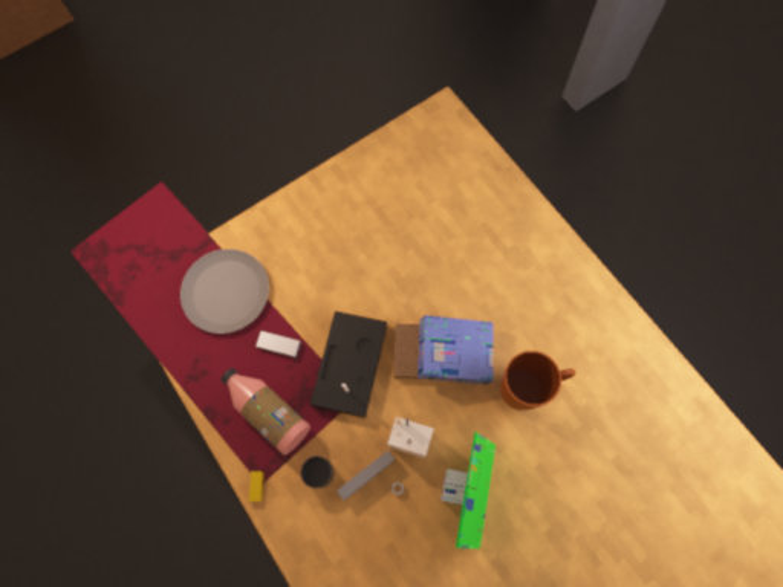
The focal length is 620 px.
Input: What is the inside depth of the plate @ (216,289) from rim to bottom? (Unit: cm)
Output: 1.2 centimetres.
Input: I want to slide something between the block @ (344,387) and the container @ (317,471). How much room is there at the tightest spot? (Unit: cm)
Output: 8.1 centimetres.
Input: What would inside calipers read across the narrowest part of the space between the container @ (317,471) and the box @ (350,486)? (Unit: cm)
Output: 1.9 centimetres.
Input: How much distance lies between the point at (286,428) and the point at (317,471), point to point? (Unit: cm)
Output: 10.1 centimetres.
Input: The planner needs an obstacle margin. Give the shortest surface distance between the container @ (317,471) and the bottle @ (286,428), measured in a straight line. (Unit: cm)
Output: 3.5 centimetres.
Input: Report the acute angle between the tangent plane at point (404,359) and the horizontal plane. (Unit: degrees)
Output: 0°.
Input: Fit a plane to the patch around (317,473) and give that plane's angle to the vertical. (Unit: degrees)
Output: 89°.
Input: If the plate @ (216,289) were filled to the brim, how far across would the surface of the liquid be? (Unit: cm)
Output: 16.3 centimetres.
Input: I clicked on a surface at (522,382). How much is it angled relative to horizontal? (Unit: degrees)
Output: 0°.
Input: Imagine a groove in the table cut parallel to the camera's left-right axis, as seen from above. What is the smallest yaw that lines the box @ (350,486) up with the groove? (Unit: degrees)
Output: 37°.
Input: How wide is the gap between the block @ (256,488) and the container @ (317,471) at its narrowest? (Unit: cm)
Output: 7.0 centimetres.
